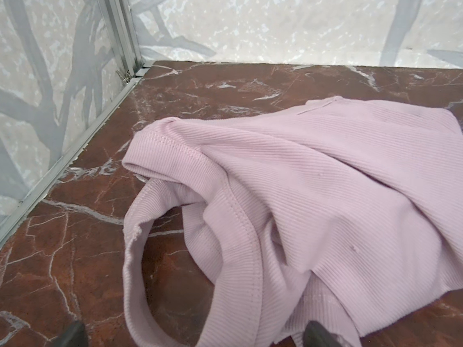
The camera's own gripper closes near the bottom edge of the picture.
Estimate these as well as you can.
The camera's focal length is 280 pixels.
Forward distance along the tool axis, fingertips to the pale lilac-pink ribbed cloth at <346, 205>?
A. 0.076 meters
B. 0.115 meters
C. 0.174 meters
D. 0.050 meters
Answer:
D. 0.050 meters
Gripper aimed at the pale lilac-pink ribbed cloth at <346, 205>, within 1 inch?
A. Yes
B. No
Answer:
B. No
